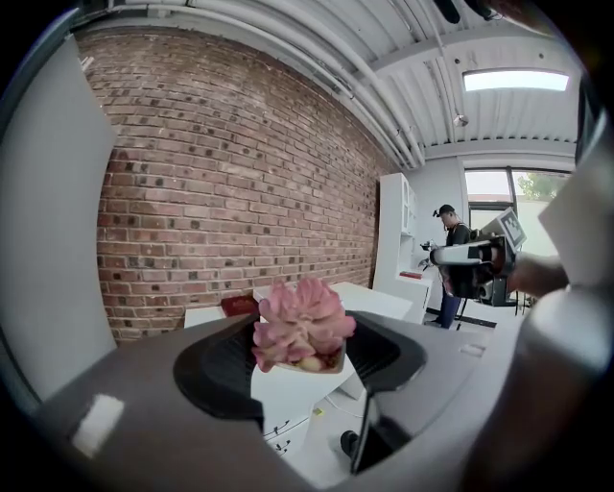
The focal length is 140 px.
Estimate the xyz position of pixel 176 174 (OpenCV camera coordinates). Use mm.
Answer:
(-567, -308, 479)

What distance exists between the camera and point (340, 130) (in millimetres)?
1142

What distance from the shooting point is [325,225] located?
3.568ft

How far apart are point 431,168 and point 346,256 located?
8.529 ft

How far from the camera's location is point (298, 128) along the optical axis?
33.81 inches

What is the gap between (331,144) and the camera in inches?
42.36

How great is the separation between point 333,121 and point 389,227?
122.5 cm

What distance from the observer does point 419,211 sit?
2.20 metres

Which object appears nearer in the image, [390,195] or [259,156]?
[259,156]

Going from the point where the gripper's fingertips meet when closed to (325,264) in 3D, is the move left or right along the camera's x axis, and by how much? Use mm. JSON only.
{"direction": "right", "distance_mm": 161}

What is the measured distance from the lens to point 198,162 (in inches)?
20.94

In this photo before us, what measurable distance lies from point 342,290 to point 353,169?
1133 mm

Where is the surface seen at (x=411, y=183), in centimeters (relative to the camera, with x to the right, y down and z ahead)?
(206.1, -117.5, 230.3)

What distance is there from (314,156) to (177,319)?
129.5 cm

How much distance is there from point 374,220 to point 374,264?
0.55m

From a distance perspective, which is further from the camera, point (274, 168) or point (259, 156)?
point (274, 168)

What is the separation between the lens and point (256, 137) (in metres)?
0.69

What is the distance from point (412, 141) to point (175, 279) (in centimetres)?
281.8

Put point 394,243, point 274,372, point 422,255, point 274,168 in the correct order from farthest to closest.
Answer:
point 422,255
point 394,243
point 274,168
point 274,372

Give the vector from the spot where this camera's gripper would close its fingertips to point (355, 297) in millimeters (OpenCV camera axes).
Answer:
(346, 316, 826)

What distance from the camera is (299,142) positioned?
0.88 metres

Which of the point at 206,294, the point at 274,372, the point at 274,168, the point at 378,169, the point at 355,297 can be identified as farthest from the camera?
the point at 378,169

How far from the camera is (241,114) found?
61.3 centimetres

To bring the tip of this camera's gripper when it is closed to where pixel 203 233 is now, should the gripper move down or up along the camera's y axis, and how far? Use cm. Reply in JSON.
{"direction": "up", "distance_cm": 10.4}

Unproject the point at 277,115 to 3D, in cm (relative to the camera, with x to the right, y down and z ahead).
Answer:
(-17.1, -83.0, 74.9)

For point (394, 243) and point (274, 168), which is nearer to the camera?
point (274, 168)

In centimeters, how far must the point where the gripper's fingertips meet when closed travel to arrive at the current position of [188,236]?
68.9
